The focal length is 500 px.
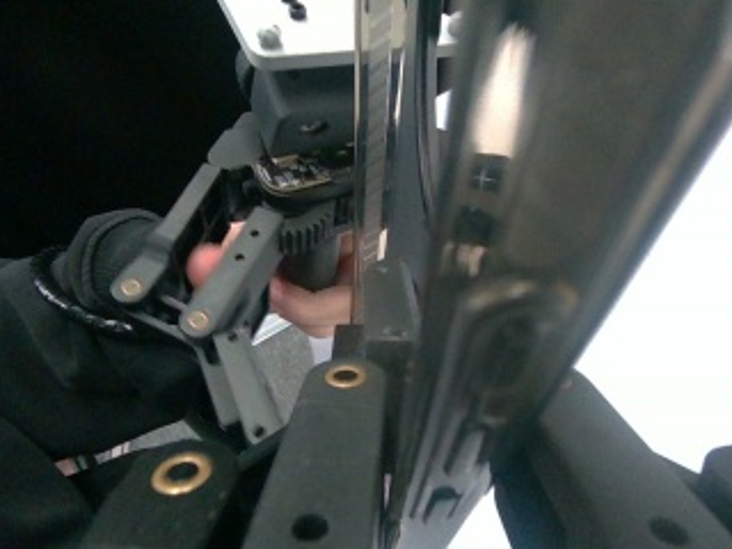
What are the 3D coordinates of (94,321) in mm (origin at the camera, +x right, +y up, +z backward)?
(-144, -25, -265)

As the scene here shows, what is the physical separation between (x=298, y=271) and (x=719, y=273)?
0.20 meters

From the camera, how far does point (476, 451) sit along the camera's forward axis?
0.07 m

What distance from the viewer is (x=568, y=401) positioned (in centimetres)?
7.0

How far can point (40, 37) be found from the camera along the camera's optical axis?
68.3 centimetres

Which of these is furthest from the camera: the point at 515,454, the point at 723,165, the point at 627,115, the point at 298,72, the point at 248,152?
the point at 723,165

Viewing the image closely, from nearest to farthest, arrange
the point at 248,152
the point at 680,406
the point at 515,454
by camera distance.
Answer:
the point at 515,454
the point at 248,152
the point at 680,406

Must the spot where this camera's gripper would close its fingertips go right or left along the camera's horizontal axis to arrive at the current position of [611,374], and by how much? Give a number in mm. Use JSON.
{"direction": "right", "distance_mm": 106}

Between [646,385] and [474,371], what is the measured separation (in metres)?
0.20

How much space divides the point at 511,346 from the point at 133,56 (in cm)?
81.3

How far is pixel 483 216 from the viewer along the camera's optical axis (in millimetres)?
47

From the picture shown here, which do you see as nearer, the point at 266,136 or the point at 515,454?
the point at 515,454

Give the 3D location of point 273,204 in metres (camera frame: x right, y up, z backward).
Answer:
(-0.033, 0.025, -0.179)

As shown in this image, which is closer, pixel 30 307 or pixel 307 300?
pixel 307 300

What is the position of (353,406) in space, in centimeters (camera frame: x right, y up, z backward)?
(-0.2, -1.8, -6.9)

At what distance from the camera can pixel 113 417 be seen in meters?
0.30

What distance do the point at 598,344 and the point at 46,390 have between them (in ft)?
1.02

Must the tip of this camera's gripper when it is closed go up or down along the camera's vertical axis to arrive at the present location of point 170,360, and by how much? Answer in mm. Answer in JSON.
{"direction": "down", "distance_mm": 41}

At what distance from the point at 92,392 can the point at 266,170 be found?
201 millimetres

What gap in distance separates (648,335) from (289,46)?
0.21 m

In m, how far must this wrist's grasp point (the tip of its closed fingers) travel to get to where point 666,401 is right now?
0.17

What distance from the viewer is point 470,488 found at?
7.6cm

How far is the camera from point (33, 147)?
750mm

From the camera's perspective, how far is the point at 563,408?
0.226ft

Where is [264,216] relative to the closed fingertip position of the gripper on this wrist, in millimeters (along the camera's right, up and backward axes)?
(-46, 27, -65)

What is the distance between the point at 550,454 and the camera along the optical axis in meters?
0.06

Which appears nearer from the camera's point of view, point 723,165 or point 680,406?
point 680,406
